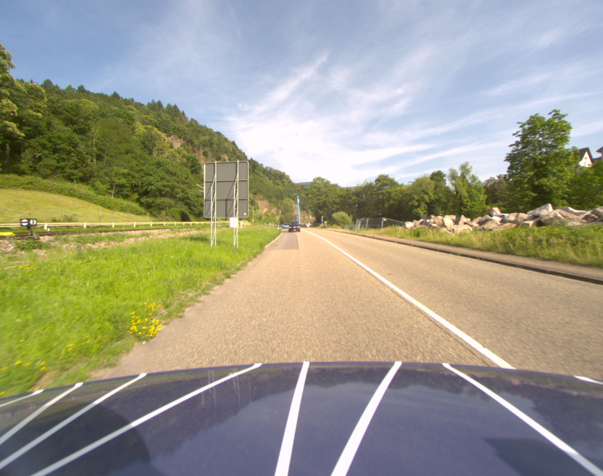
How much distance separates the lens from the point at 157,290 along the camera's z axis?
19.4 feet

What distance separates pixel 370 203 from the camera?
244 ft

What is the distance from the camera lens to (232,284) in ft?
25.6

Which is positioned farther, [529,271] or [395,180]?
[395,180]

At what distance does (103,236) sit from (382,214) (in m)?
55.2

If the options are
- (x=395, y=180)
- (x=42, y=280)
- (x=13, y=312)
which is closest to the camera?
(x=13, y=312)

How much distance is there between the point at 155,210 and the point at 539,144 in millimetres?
62023

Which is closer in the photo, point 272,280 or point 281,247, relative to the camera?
point 272,280

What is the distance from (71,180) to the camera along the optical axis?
190 feet

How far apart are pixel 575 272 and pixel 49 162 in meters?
70.5

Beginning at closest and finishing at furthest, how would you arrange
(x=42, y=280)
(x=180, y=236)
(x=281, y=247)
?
(x=42, y=280)
(x=281, y=247)
(x=180, y=236)

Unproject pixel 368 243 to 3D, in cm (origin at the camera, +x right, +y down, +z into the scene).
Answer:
(513, 37, 2051)

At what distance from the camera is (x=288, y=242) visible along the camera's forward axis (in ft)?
75.2

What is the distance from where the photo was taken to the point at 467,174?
44422mm

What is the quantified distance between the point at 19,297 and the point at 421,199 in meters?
49.4

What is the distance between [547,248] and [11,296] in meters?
14.2

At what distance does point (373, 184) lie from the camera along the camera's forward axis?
66.2m

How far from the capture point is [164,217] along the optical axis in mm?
50089

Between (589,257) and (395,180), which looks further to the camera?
(395,180)

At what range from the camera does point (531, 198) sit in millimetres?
32261

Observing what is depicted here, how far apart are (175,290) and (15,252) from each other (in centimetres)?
719

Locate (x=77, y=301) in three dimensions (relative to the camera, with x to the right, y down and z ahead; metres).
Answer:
(-3.92, 1.10, 4.90)

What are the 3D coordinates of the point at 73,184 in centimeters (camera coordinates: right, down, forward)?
(-4289, -1014, 5180)
